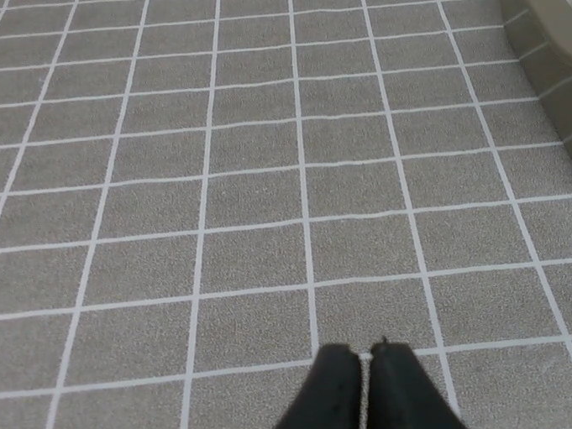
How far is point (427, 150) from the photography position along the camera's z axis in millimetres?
370

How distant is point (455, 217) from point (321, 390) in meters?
0.247

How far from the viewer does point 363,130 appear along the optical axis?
15.26 inches

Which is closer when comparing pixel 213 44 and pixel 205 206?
pixel 205 206

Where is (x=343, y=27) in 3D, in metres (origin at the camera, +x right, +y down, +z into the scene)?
(0.035, -0.116, 0.467)

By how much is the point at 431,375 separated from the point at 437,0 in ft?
0.958

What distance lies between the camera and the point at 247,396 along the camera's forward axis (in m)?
0.275

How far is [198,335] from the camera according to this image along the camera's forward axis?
298 millimetres

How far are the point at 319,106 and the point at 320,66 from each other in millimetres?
40

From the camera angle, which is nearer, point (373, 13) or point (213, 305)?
point (213, 305)

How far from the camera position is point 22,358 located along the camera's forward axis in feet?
0.975

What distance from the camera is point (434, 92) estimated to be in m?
0.407

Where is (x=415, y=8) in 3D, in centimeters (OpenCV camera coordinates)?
(8.2, -13.1, 47.8)

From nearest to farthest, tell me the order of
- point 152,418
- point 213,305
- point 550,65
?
point 152,418, point 213,305, point 550,65

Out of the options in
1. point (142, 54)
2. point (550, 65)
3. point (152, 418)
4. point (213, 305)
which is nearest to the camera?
point (152, 418)

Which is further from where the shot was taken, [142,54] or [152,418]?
[142,54]

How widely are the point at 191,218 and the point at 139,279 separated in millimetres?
40

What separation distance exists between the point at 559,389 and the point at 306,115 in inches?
7.81

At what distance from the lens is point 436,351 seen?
0.281 metres

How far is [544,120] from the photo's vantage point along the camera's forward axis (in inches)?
14.99

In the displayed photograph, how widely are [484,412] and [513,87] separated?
0.208 meters

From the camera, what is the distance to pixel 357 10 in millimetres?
482

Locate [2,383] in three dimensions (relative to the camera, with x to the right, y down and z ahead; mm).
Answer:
(-104, 62, 289)
